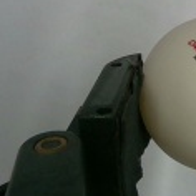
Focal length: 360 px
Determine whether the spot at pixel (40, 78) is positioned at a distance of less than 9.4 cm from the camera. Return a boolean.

false

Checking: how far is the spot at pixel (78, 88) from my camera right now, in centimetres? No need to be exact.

17 cm

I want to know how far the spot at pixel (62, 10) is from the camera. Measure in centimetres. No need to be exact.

17 cm

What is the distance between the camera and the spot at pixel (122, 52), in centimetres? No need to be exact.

17 cm

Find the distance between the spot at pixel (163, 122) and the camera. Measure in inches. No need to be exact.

3 in

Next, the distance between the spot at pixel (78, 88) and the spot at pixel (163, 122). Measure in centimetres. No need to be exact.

10 cm

